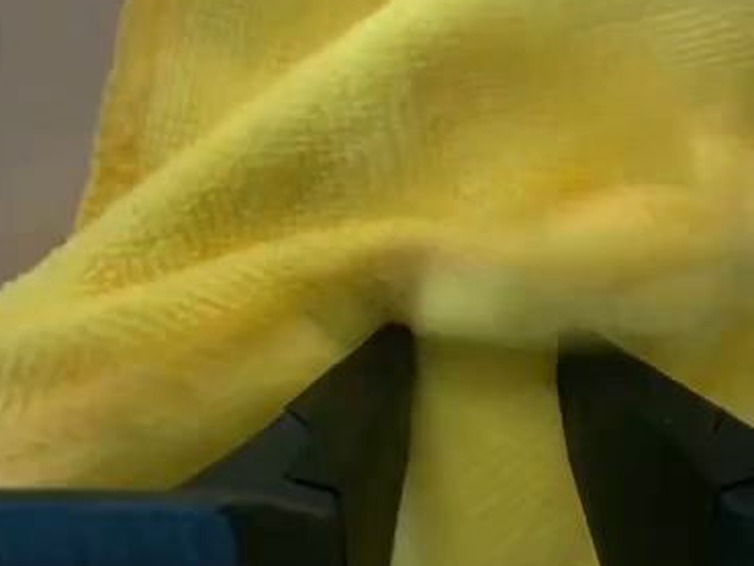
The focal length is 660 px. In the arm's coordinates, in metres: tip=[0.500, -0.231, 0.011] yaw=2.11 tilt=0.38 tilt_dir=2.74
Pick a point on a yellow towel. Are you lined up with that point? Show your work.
Yellow towel: at (438, 121)
Going straight down, the gripper lands at: (492, 362)
Error right in the image: about -0.011 m
Error up in the image: about 0.039 m
Image right, in the arm's axes = (cos(yaw), sin(yaw)) = (cos(2.11), sin(2.11)) = (-0.513, 0.858)
Image up, in the arm's axes = (-sin(yaw), cos(yaw)) = (-0.858, -0.513)
Move = error right * image right + error up * image up = -0.011 * (-0.513, 0.858) + 0.039 * (-0.858, -0.513) = (-0.028, -0.029) m
New position = tip + move = (0.500, -0.231) + (-0.028, -0.029) = (0.472, -0.260) m
Distance to move = sqrt((-0.028)^2 + (-0.029)^2) = 0.040 m
Lined up (within 0.02 m)? 0.040 >= 0.02, so no
